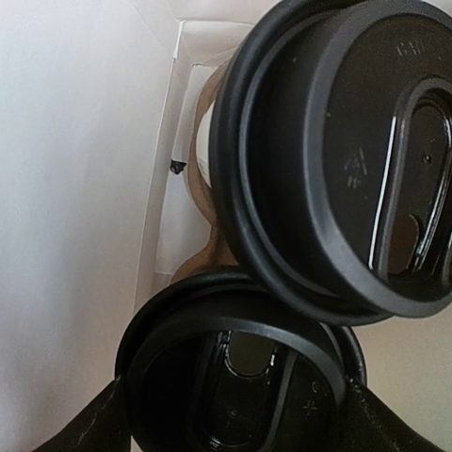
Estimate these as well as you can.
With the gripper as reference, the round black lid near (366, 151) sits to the right.
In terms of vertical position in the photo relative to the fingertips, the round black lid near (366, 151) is further up.
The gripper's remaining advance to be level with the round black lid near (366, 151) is 0.017 meters.
